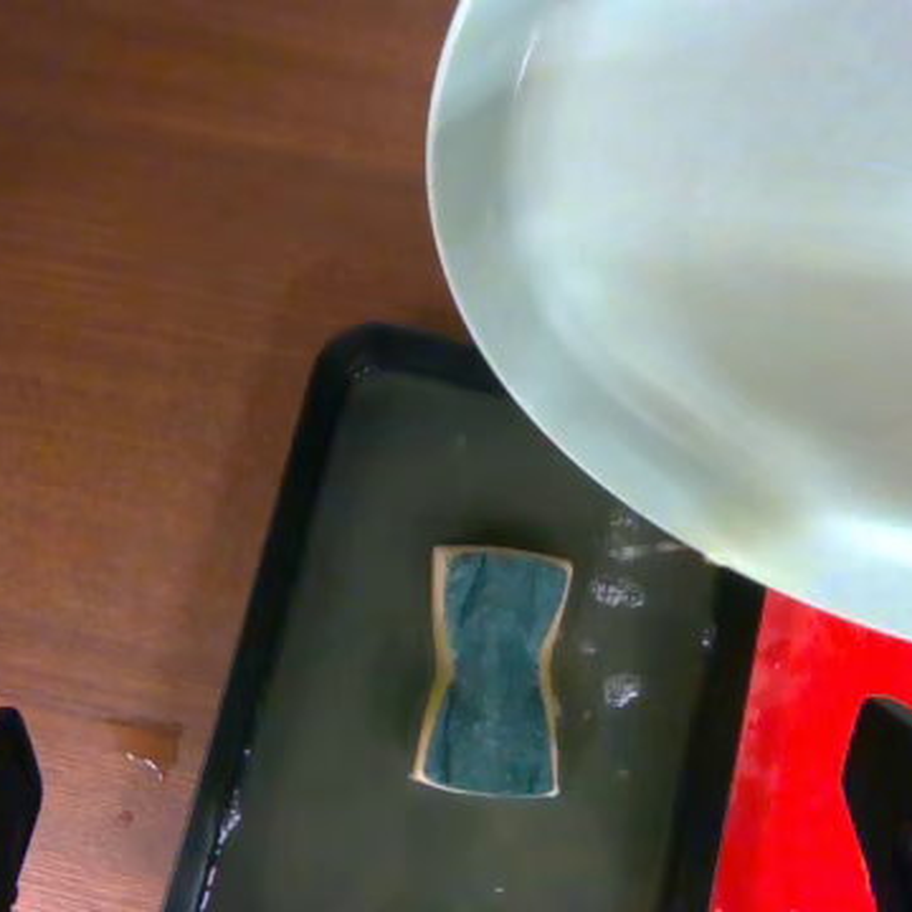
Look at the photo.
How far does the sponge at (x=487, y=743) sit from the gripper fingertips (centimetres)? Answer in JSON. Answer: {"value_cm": 22.5}
